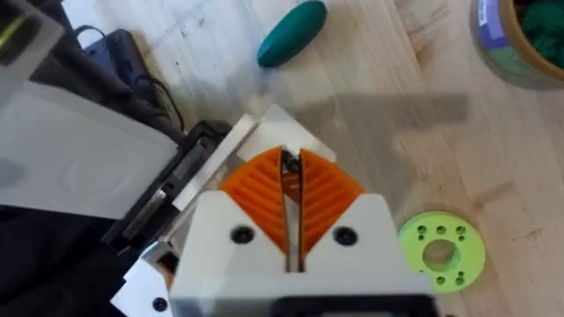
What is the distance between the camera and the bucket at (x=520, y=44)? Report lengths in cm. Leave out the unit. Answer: 24.0
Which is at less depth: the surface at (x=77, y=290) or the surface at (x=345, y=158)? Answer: surface at (x=345, y=158)
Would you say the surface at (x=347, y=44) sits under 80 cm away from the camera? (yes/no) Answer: Yes
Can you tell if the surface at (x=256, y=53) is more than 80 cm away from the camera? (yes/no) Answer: No
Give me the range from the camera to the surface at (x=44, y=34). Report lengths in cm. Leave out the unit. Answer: 11.9
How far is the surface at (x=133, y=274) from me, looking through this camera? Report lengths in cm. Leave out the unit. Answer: 21.9
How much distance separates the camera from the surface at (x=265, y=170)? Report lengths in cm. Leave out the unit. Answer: 15.4
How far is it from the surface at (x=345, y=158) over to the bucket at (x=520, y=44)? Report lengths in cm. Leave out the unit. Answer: 18.9
